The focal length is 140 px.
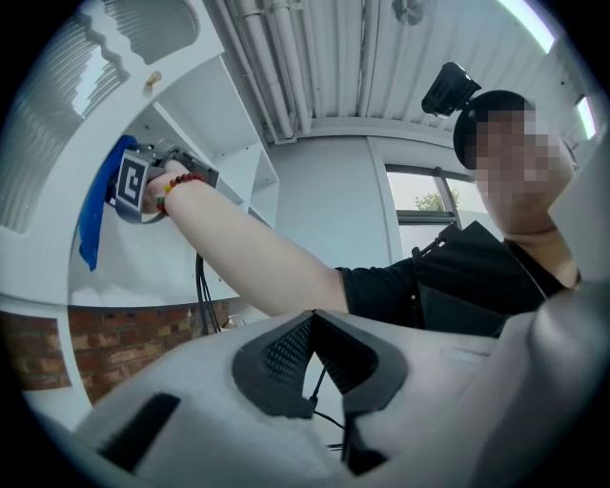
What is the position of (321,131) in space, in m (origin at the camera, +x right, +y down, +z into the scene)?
(0.132, -1.118, 1.226)

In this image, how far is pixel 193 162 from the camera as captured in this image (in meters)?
0.169

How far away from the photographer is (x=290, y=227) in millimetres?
1109

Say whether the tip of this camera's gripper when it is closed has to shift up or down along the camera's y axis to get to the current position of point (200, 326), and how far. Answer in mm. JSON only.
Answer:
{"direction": "down", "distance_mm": 347}

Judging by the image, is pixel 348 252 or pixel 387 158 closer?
pixel 348 252

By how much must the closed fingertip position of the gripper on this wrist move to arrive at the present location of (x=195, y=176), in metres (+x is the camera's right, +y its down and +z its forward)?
(-0.157, -0.141, 0.043)

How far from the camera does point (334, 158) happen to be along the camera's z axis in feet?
4.092

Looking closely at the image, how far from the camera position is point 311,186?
118.7cm

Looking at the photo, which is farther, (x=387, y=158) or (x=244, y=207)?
(x=387, y=158)

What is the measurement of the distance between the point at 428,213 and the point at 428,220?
94 mm

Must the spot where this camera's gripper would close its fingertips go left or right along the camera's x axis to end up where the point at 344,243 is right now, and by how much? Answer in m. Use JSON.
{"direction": "right", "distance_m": 0.255}

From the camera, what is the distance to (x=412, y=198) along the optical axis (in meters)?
1.390

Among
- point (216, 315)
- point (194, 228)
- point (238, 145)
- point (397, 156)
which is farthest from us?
point (397, 156)

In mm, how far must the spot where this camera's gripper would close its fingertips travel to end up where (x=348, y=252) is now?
944

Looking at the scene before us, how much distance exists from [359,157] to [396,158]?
0.583 m

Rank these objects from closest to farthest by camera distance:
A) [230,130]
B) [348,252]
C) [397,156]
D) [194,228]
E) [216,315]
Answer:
[194,228] < [230,130] < [216,315] < [348,252] < [397,156]

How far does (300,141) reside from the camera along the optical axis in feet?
4.467

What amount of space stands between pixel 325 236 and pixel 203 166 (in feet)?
3.052

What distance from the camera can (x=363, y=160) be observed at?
1212 mm

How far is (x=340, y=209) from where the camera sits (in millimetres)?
1103

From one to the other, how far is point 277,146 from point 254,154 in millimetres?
1079

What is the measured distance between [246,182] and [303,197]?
701 mm

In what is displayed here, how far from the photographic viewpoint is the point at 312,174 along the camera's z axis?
122.0cm

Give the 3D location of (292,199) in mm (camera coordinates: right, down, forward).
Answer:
(-136, -361, 1173)

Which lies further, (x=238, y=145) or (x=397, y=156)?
(x=397, y=156)

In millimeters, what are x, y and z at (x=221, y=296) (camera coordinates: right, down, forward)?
(-233, 146, 339)

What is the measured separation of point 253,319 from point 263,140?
158.7 centimetres
